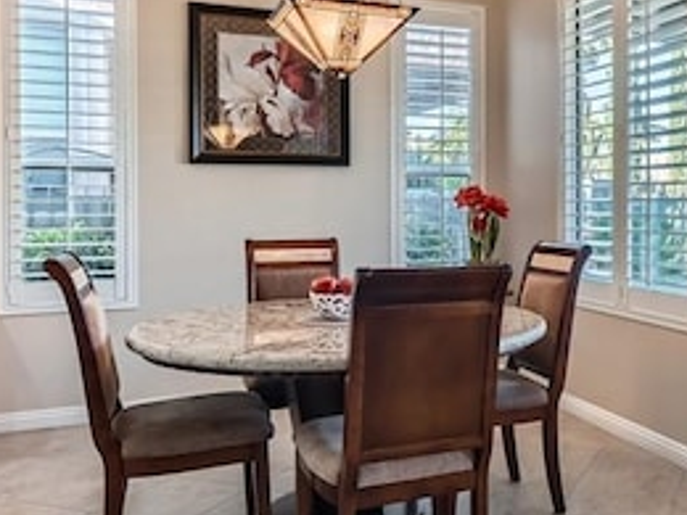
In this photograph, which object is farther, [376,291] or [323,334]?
[323,334]

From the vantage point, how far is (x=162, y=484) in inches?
139

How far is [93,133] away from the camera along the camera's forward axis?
443 centimetres

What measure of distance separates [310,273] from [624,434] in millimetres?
1669

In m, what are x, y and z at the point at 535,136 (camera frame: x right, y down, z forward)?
(1.13, -0.71, 4.55)

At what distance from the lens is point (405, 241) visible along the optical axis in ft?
16.0

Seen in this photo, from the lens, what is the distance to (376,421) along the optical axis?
81.5 inches

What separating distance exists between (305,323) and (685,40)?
1.98m

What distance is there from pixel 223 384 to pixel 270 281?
1.16 meters

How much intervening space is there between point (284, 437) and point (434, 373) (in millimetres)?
2183

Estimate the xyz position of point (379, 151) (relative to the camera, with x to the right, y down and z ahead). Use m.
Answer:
(0.23, -0.64, 4.83)

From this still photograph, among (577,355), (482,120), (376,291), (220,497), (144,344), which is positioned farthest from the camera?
(482,120)

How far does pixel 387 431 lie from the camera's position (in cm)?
208

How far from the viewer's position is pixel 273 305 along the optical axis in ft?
10.7

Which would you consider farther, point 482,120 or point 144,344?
point 482,120

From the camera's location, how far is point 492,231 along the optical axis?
441cm

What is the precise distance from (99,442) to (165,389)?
2.24m

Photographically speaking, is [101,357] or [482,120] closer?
[101,357]

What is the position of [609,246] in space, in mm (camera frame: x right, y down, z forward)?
(1326, -49, 3829)

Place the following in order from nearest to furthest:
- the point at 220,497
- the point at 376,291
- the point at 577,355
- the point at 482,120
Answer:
1. the point at 376,291
2. the point at 220,497
3. the point at 577,355
4. the point at 482,120

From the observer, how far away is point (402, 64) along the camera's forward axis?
15.8ft

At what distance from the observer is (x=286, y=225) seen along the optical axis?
475 cm

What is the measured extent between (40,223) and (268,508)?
2417mm
